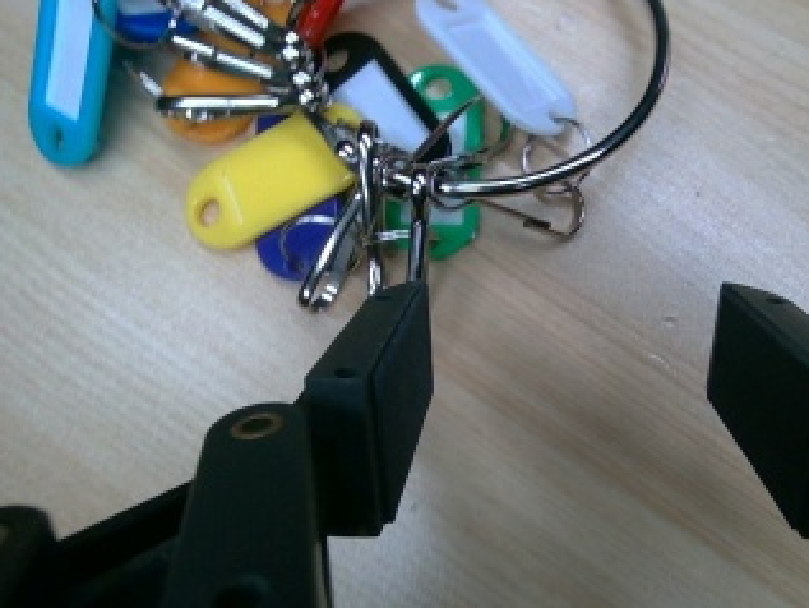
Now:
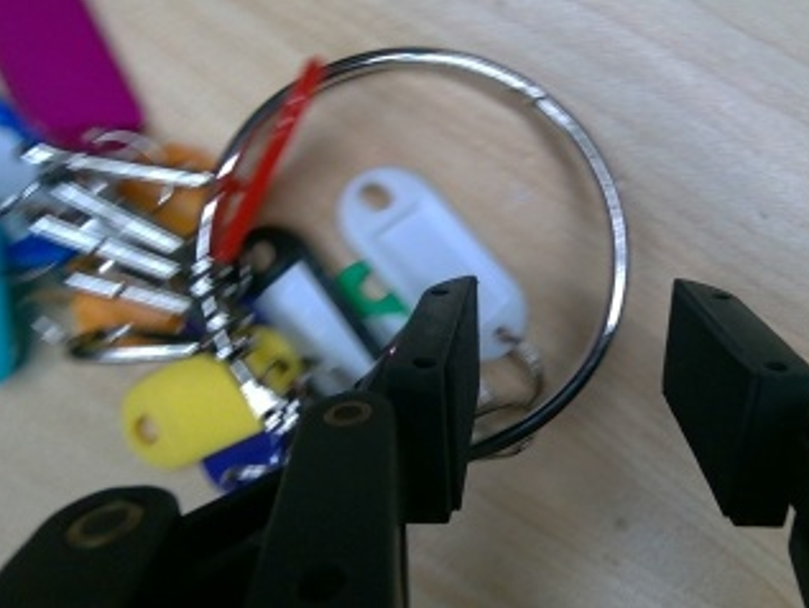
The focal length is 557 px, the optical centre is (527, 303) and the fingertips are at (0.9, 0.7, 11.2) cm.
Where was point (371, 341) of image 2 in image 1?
[435, 127]
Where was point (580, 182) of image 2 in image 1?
[623, 11]
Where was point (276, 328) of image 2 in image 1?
[349, 113]
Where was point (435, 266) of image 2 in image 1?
[494, 66]
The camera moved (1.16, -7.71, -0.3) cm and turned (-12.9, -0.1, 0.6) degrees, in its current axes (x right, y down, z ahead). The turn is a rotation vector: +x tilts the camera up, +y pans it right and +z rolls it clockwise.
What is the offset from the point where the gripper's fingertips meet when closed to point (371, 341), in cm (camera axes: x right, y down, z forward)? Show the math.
Match in image 1: (435, 127)
Lens distortion: small
Corrected for the turn = (435, 127) rotated by (12.9, 0.1, -0.6) degrees = (424, -23)
Parallax in y = -23 - 341 = -364 px
Pixels from centre = -23 - 303 = -326 px
Depth = (focal length * move down - pixels from centre * move ahead) / parallax = (557 * (-7.71) - (-326) * (-0.3)) / (-364) = (-4294.47 - 97.8) / (-364) = -4392.27 / (-364) = 12.1 cm
Right of the camera = (x - centre x) * depth / focal length = (371 - 527) * 12.1 / 557 = -3.4 cm
Down from the camera = (y - centre y) * depth / focal length = (341 - 303) * 12.1 / 557 = 0.8 cm
Offset = (right, down, depth) - fingertips = (-3.4, 0.8, 12.1) - (0.9, 0.7, 11.2) = (-4.3, 0.1, 0.9) cm
Would the fingertips close on that exact spot? maybe
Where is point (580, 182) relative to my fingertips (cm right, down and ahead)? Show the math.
Match in image 1: (623, 11)
Lens distortion: small
Corrected for the turn = (623, 11) rotated by (12.9, 0.1, -0.6) degrees = (636, -175)
Parallax in y = -175 - 182 = -357 px
Pixels from centre = -175 - 303 = -478 px
Depth = (focal length * move down - pixels from centre * move ahead) / parallax = (557 * (-7.71) - (-478) * (-0.3)) / (-357) = (-4294.47 - 143.4) / (-357) = -4437.87 / (-357) = 12.4 cm
Right of the camera = (x - centre x) * depth / focal length = (580 - 527) * 12.4 / 557 = 1.2 cm
Down from the camera = (y - centre y) * depth / focal length = (182 - 303) * 12.4 / 557 = -2.7 cm
Offset = (right, down, depth) - fingertips = (1.2, -2.7, 12.4) - (0.9, 0.7, 11.2) = (0.3, -3.4, 1.2) cm
Would the fingertips close on that exact spot? no
